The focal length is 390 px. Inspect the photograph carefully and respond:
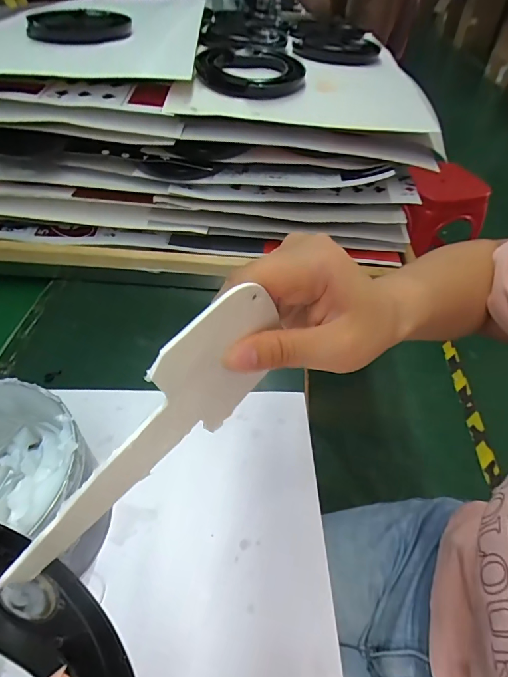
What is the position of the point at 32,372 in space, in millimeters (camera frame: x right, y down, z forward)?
(-231, 35, 408)

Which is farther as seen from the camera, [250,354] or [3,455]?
[3,455]

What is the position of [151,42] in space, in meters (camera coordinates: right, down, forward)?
(-0.139, -0.401, 0.531)

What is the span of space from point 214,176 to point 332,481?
35.66 inches

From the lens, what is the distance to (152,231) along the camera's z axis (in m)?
0.498

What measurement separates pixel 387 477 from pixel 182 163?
104.4 cm

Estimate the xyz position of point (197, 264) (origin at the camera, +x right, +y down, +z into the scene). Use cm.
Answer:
(-7.2, -9.3, 49.2)

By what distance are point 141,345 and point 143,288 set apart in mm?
81

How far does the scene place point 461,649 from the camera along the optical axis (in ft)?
0.974

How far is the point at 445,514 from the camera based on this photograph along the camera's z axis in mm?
444

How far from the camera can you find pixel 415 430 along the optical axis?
1265mm

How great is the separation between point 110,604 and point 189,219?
39.1cm

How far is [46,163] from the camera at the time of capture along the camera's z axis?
469mm

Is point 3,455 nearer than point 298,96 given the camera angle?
Yes

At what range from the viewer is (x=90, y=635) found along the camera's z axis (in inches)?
6.17

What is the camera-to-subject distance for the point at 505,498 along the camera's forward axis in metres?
0.239

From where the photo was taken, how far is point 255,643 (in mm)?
272

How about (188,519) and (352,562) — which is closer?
(188,519)

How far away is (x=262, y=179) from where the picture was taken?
46.8 centimetres

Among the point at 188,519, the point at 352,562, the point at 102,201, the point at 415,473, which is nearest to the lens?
the point at 188,519

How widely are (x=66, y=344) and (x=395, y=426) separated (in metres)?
1.102

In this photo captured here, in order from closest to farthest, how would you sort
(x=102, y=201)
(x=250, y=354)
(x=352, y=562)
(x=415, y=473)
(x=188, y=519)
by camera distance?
(x=250, y=354)
(x=188, y=519)
(x=352, y=562)
(x=102, y=201)
(x=415, y=473)

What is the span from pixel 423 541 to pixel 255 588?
22.3 centimetres
